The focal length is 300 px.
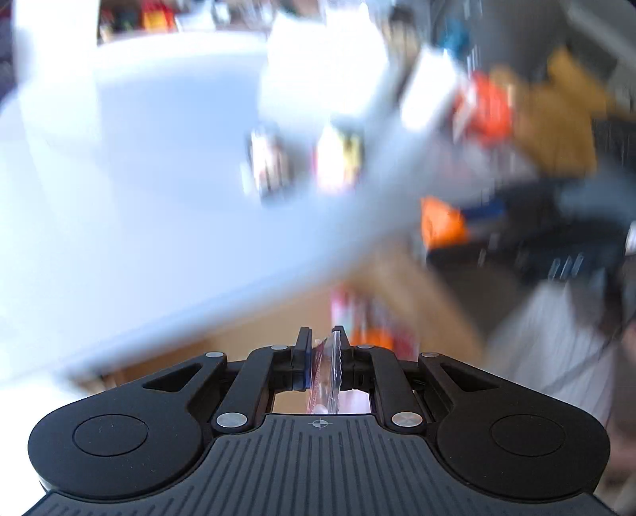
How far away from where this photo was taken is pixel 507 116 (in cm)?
45.8

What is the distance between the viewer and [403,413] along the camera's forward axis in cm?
6.2

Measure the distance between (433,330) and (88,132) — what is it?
0.565 m

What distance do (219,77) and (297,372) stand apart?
507mm

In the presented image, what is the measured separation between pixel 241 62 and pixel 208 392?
0.626 m

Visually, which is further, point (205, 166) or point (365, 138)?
point (365, 138)

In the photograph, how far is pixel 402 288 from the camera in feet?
1.529

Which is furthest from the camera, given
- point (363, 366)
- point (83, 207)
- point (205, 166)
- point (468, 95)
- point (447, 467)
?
point (468, 95)

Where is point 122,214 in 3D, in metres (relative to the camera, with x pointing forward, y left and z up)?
(0.216, 0.172, 0.040)

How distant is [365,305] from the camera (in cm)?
42.6

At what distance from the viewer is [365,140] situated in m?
0.405

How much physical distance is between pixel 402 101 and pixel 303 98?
0.173 meters

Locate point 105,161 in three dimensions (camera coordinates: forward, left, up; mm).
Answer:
(236, 221, 102)

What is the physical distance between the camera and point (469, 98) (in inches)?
15.53

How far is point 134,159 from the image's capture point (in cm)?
24.8

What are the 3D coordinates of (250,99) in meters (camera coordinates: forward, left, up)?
(0.386, 0.103, 0.238)

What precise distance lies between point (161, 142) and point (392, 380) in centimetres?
32.1

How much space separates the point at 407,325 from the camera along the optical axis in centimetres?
42.7

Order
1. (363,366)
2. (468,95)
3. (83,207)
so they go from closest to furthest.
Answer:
(363,366), (83,207), (468,95)

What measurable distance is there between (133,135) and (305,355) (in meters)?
0.321

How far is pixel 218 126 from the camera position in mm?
321

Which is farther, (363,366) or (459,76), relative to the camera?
(459,76)
